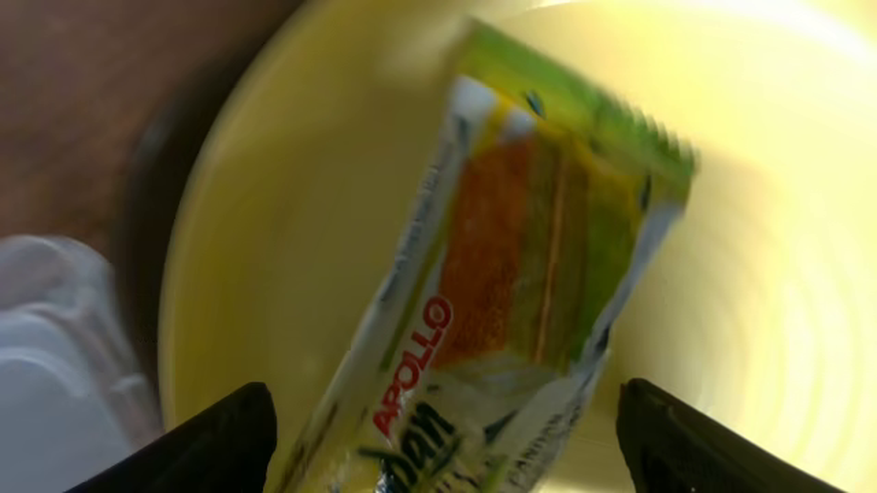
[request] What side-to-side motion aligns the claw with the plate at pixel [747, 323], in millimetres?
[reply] right 66
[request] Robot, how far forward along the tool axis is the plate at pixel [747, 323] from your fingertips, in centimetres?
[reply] 0.7
